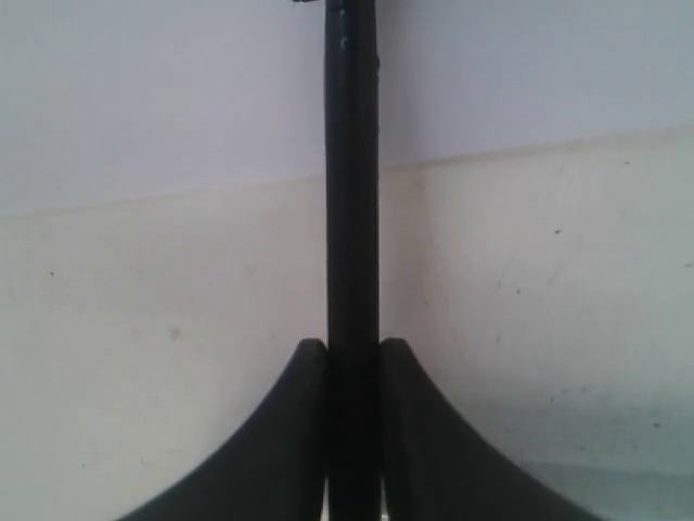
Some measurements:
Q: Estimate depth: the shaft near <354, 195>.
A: 4.1 inches
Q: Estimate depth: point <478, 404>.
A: 5.2 inches
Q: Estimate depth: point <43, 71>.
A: 7.0 inches
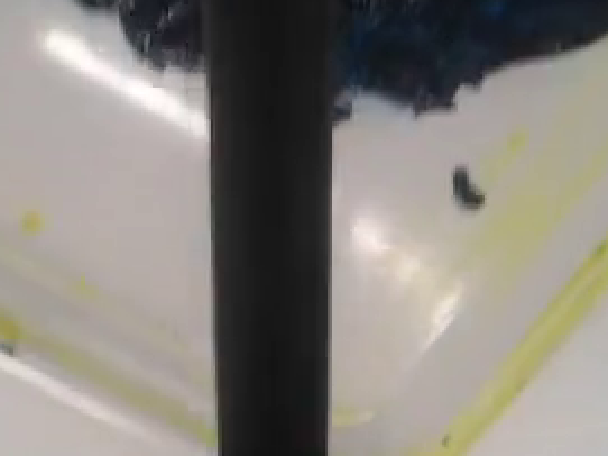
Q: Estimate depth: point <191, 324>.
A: 9.7 inches
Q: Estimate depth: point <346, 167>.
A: 9.1 inches
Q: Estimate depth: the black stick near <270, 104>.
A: 3.8 inches
